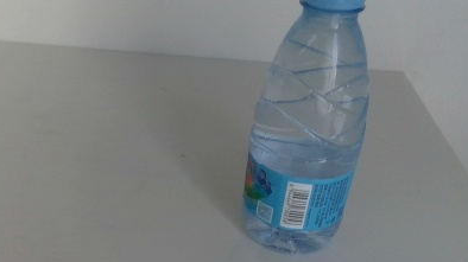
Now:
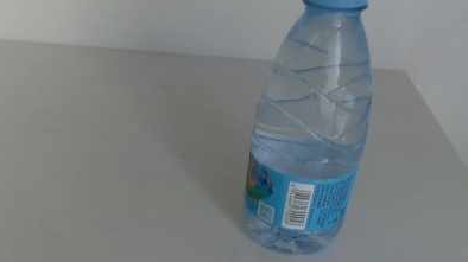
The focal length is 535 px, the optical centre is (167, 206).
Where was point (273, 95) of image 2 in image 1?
[272, 96]
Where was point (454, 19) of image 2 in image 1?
[451, 21]
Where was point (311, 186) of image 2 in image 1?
[309, 186]
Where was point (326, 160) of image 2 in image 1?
[323, 160]
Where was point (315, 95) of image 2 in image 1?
[313, 96]
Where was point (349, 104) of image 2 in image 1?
[347, 105]
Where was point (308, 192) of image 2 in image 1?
[306, 192]
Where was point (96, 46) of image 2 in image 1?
[96, 48]
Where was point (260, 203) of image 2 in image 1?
[259, 203]
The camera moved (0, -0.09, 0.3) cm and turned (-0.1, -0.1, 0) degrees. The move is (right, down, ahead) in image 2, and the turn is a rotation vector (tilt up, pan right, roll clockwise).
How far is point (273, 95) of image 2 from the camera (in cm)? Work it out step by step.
Match in image 1: (272, 96)
Lens distortion: small
Corrected for the turn = (272, 96) rotated by (0.1, 0.1, 0) degrees = (273, 95)
Disparity in x = 273 - 273 = 0 px, too small to triangulate
Estimated depth: about 29.2 cm
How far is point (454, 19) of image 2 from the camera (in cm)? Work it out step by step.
Match in image 1: (451, 21)
Lens distortion: small
Corrected for the turn = (451, 21) rotated by (0.1, 0.1, 0) degrees = (452, 20)
Disparity in x = 452 - 454 = -2 px, too small to triangulate
Estimated depth: about 55.1 cm
